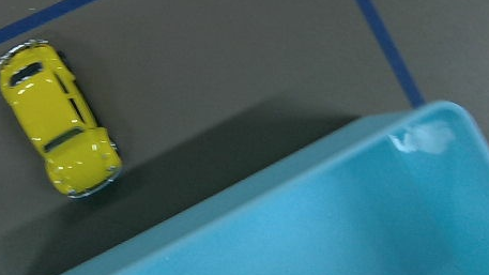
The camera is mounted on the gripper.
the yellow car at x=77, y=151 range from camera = 0.31 m.
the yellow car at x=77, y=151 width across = 0.04 m.
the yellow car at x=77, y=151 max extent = 0.11 m.
